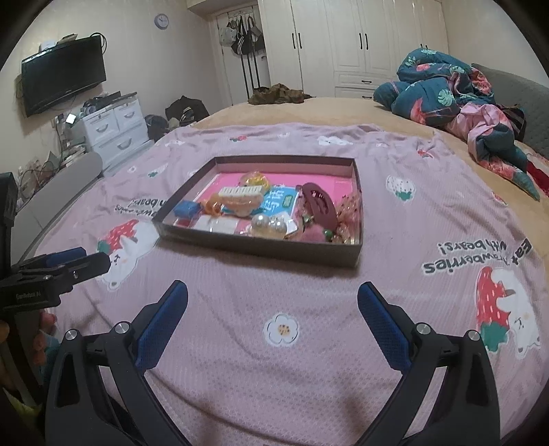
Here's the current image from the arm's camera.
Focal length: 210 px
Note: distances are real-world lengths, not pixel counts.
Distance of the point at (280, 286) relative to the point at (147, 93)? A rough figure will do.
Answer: 2.44 metres
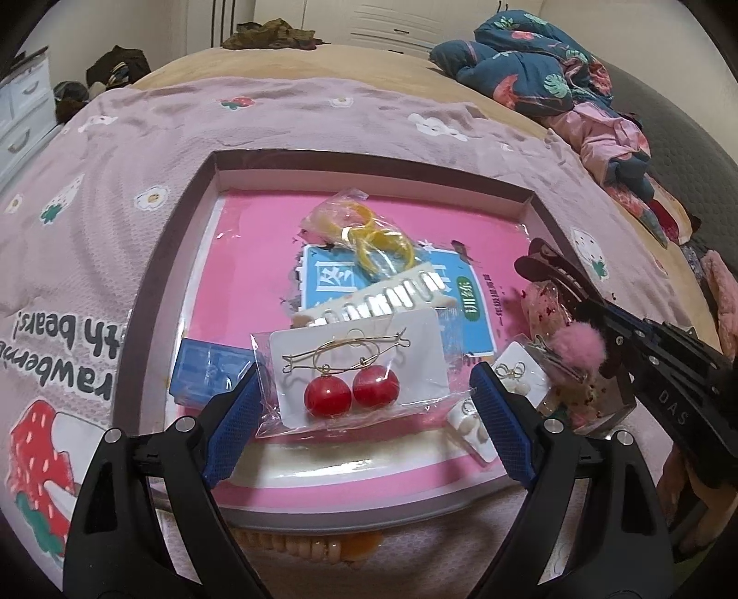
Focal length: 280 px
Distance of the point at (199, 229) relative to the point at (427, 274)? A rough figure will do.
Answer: 0.16 metres
